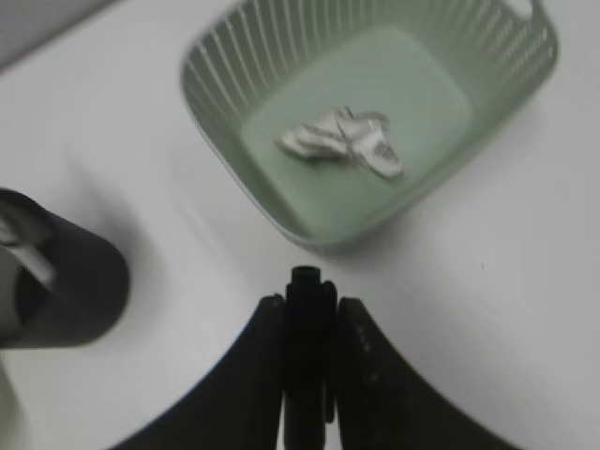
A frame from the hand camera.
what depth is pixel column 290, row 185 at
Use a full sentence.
Measured from the camera, pixel column 290, row 185 is 344mm away.

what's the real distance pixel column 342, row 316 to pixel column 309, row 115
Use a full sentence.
Pixel column 342, row 316 and pixel column 309, row 115 sit about 269mm from each other.

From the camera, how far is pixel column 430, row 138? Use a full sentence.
The camera sees pixel column 430, row 138 at a depth of 353mm.

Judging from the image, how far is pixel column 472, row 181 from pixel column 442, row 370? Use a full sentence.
Pixel column 472, row 181 and pixel column 442, row 370 sit about 138mm from each other.

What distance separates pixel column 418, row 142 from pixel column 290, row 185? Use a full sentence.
distance from pixel column 418, row 142 to pixel column 290, row 185 is roughly 103mm

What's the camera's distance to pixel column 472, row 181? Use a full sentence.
The estimated depth of pixel column 472, row 181 from the camera is 347mm.

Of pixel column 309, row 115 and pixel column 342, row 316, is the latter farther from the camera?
no

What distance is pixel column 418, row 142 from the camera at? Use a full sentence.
Pixel column 418, row 142 lies at roughly 352mm from the camera.

